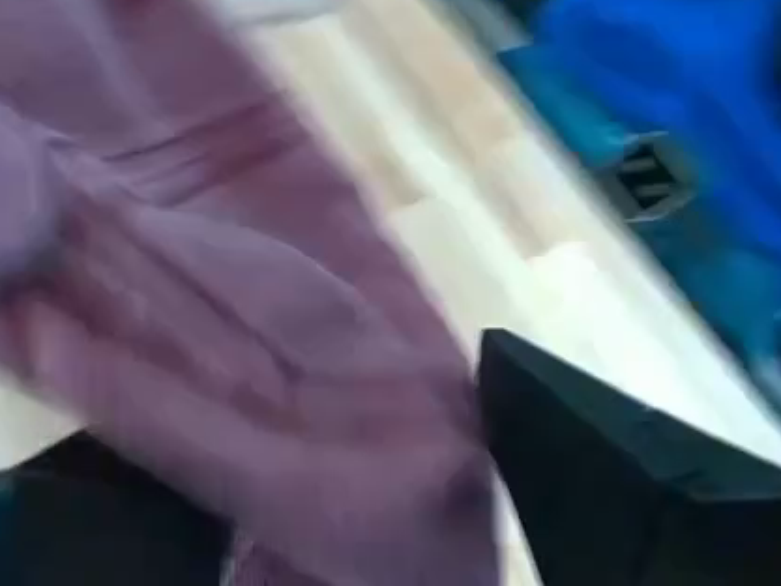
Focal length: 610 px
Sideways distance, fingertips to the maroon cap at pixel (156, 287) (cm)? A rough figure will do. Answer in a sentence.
The lateral move that lines the hand up with the maroon cap at pixel (156, 287) is 4 cm left.
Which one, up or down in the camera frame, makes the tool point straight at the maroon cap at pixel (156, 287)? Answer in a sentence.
To aim directly at the maroon cap at pixel (156, 287), the end effector must shift, in its own camera frame, up.
